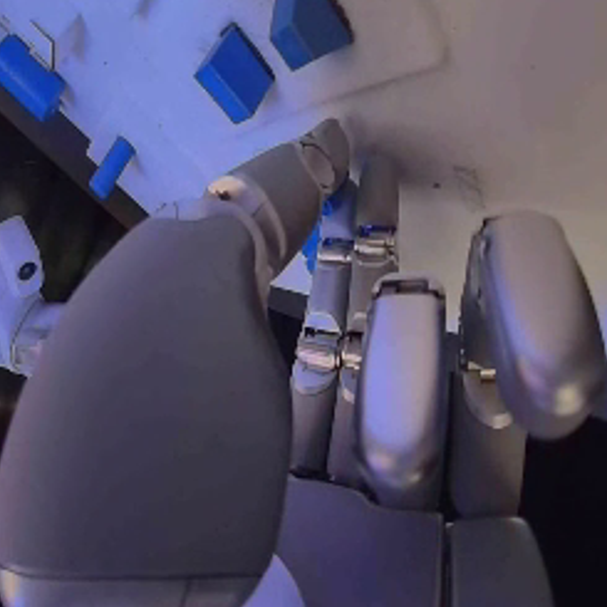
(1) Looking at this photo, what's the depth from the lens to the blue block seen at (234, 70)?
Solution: Its depth is about 10.0 cm.
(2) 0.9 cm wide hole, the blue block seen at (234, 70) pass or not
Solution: No.
